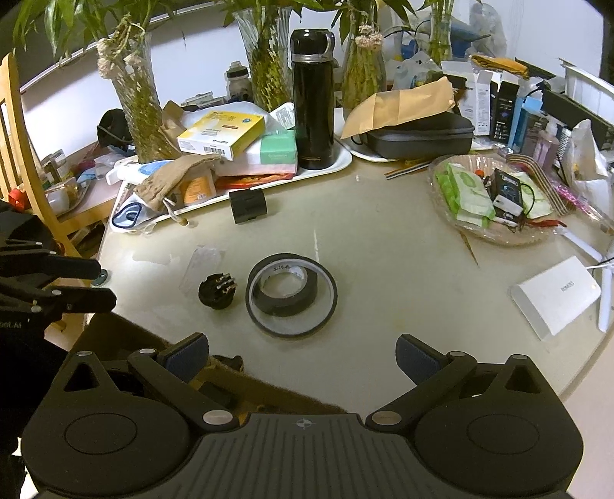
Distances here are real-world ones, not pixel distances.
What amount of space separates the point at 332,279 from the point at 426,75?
0.566 metres

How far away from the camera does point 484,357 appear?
23.8 cm

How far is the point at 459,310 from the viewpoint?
0.909 feet

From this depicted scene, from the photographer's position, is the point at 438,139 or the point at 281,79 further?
the point at 281,79

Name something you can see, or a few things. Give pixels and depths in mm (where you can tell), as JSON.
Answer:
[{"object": "smaller black tape roll", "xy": [288, 286], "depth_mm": 318}, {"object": "wide amber-rimmed tape ring", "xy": [293, 333]}]

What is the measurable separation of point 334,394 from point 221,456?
210 millimetres

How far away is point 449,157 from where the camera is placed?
434 millimetres

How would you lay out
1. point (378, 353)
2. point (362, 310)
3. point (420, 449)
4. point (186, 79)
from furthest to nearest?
1. point (186, 79)
2. point (362, 310)
3. point (378, 353)
4. point (420, 449)

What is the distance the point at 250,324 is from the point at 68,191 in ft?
2.651

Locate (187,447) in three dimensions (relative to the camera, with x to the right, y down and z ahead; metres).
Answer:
(-0.023, 0.036, 0.046)

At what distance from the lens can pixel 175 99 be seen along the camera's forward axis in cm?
83.6

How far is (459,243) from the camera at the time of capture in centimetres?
34.3

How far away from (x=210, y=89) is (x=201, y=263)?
82.4 cm

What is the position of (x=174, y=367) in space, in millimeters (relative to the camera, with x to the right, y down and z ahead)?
(-46, 36, 91)

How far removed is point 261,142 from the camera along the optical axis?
1.404ft

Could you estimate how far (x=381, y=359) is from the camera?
9.94 inches

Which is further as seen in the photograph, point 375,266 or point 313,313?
point 375,266

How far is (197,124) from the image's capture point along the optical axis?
0.420 meters
